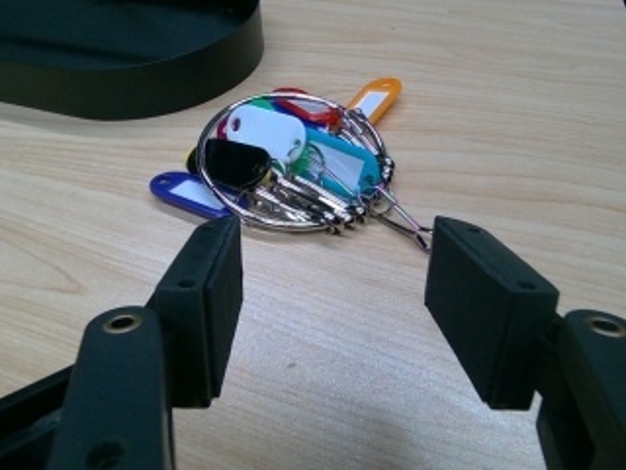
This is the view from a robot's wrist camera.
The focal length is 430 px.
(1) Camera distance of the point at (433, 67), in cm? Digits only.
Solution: 26.2
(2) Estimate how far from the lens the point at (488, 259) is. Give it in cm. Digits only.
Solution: 8.2
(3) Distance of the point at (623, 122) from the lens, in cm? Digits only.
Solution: 22.3
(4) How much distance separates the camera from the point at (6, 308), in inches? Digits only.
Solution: 6.0
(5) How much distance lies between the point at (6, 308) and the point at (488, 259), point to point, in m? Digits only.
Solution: 0.163
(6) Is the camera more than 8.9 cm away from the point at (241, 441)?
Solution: yes
